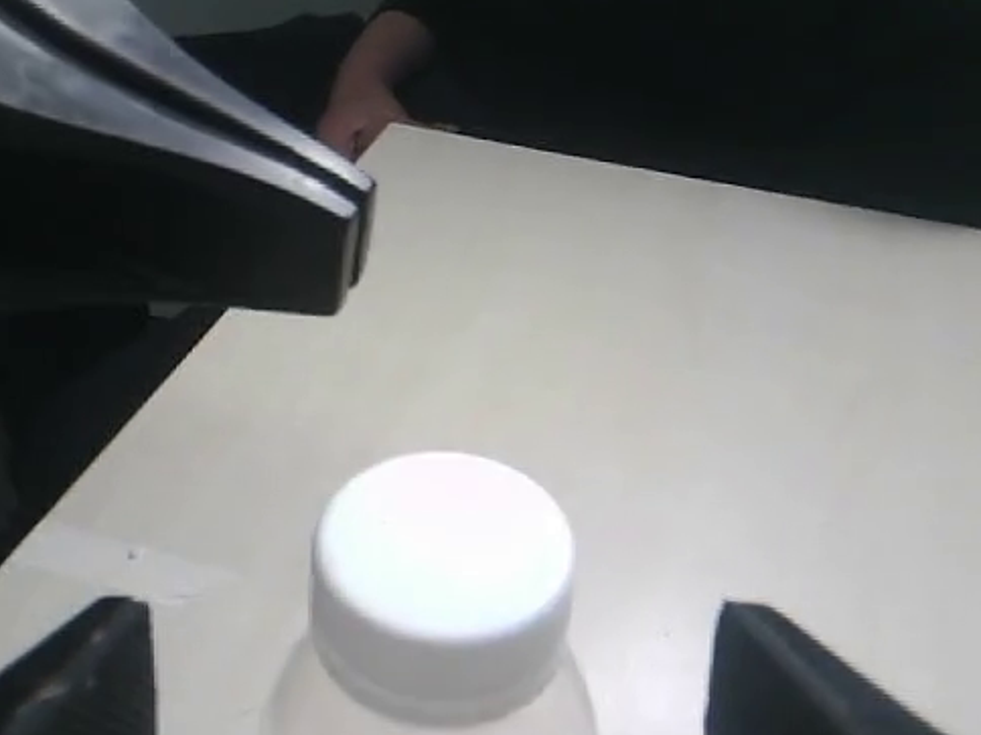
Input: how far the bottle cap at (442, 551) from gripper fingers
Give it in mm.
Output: roughly 26 millimetres
